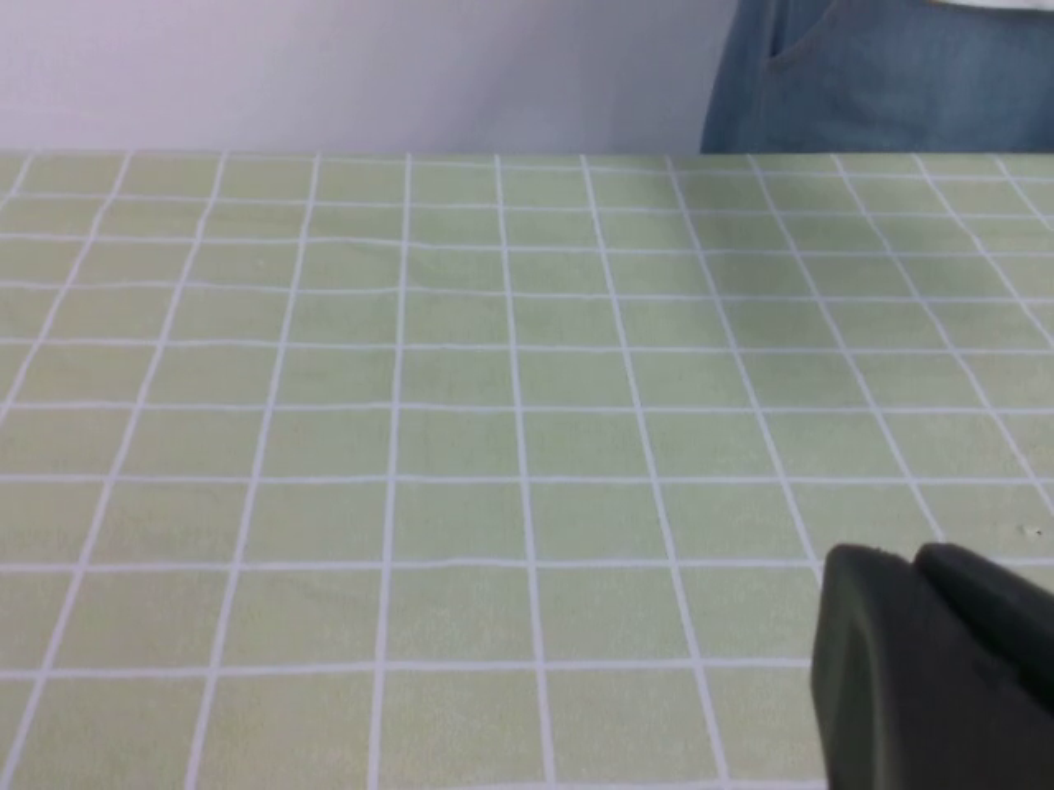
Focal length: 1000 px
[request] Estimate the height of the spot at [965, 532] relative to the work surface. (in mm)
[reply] 0 mm.
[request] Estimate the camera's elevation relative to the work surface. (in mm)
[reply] 257 mm.
